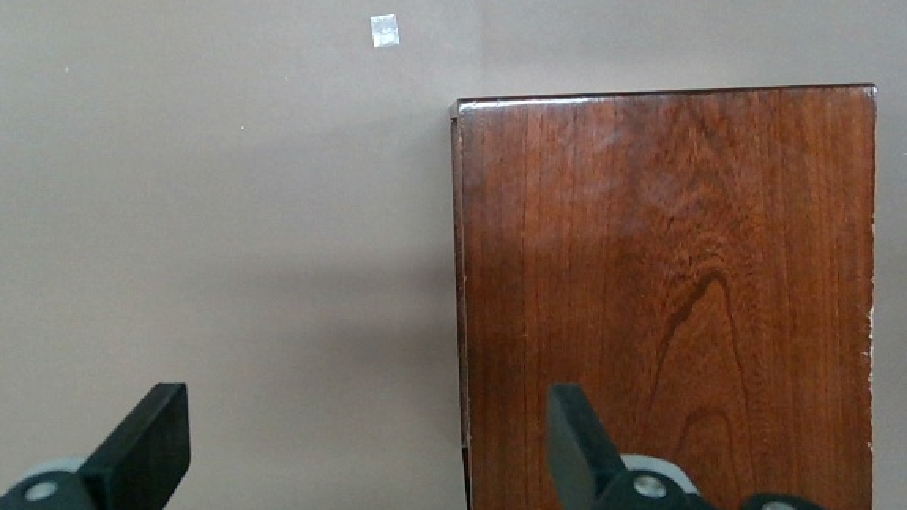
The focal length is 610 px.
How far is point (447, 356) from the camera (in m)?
0.600
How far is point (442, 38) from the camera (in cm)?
57.9
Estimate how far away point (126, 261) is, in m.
0.603
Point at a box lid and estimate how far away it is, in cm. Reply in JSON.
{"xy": [669, 302], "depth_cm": 38.2}
